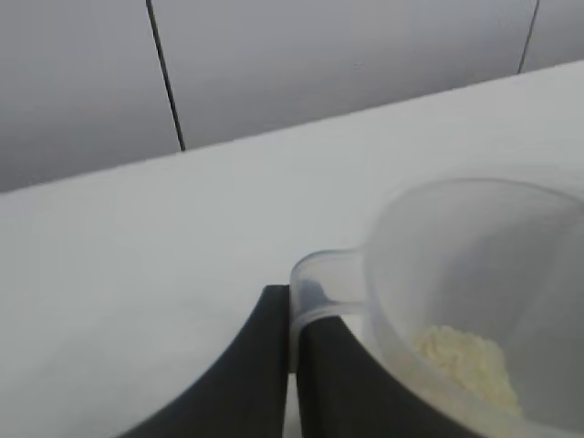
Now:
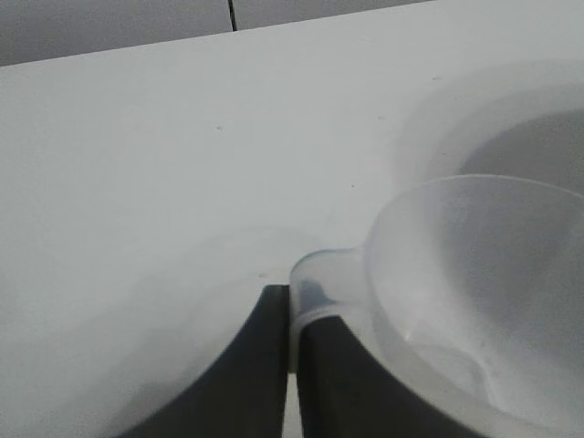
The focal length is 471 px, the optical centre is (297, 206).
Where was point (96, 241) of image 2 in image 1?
[53, 404]
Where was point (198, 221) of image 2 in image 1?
[170, 366]
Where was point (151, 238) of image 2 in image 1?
[117, 394]
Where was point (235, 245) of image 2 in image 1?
hidden
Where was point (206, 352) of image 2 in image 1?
out of view
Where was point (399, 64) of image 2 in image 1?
[353, 172]
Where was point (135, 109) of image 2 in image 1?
[87, 237]
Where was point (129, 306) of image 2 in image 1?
out of view
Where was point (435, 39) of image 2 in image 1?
[382, 146]
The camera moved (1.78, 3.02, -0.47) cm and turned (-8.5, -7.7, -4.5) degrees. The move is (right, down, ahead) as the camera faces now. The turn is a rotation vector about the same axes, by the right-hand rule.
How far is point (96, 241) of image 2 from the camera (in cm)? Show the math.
In image 1: (53, 404)
Lens distortion: small
Corrected for the turn = (53, 404) rotated by (8.5, 7.7, 4.5) degrees = (127, 302)
Parallax in y = 302 − 241 = 61 px
Pixels from centre = 302 − 206 = 96 px
Depth = (focal length × move down − pixels from centre × move ahead) / parallax = (471 × 3.02 − 96 × (-0.47)) / 61 = (1422.42 − (-45.12)) / 61 = 1467.54 / 61 = 24.1 cm
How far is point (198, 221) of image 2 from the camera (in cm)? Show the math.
In image 1: (170, 366)
Lens distortion: small
Corrected for the turn = (170, 366) rotated by (8.5, 7.7, 4.5) degrees = (231, 281)
Parallax in y = 281 − 221 = 60 px
Pixels from centre = 281 − 206 = 75 px
Depth = (focal length × move down − pixels from centre × move ahead) / parallax = (471 × 3.02 − 75 × (-0.47)) / 60 = (1422.42 − (-35.25)) / 60 = 1457.67 / 60 = 24.3 cm
